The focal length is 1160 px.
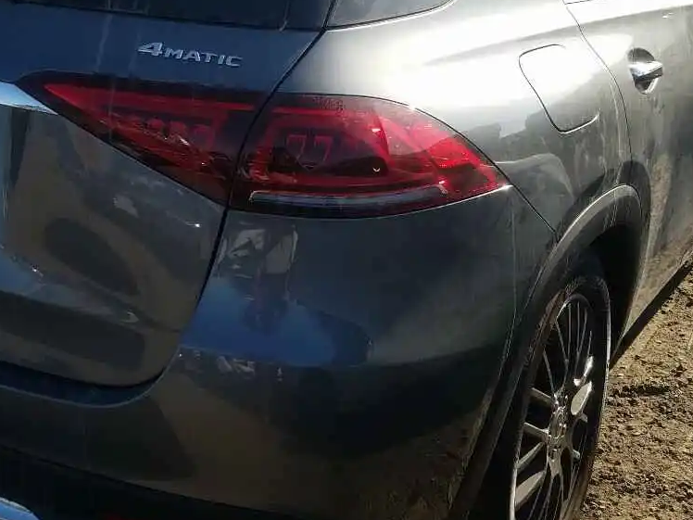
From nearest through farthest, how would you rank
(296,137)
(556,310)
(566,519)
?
1. (296,137)
2. (556,310)
3. (566,519)

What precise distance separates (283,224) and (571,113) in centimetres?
83

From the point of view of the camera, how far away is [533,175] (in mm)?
2177

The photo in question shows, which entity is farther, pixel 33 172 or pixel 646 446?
pixel 646 446

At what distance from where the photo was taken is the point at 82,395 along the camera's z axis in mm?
1893

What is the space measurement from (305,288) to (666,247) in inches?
71.6

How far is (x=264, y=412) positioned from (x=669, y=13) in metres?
1.90

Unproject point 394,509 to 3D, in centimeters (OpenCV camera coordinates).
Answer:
(8, 42, 202)

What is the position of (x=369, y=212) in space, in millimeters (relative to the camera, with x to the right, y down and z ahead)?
(35, -75, 1837)

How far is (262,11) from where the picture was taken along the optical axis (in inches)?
72.8

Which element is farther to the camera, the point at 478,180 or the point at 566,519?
the point at 566,519

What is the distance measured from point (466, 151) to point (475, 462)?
22.9 inches

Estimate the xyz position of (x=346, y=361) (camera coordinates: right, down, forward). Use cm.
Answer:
(0, 16, 183)

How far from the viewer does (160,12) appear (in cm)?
185

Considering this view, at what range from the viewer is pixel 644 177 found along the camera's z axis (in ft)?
9.38

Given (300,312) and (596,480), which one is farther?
(596,480)

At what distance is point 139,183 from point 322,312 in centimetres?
35

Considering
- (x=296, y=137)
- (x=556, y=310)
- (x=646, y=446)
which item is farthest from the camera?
(x=646, y=446)

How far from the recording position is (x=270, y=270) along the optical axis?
1.80m

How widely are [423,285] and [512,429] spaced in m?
0.55

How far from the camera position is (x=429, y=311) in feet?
6.29

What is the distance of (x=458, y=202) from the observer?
195 cm

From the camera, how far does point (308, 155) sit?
1800mm
